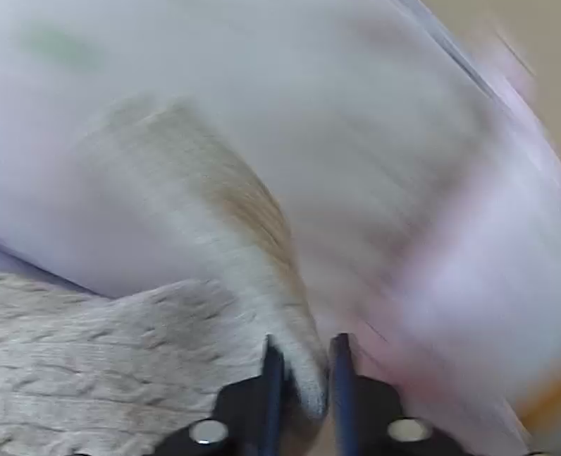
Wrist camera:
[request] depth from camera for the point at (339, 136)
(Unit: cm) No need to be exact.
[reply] around 31 cm
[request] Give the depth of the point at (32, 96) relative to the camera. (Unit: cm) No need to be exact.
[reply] around 23 cm
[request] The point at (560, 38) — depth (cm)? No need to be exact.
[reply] around 45 cm
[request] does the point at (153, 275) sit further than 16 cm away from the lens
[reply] yes
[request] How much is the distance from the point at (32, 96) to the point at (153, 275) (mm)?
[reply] around 155 mm
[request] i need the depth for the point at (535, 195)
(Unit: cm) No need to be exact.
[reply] around 45 cm
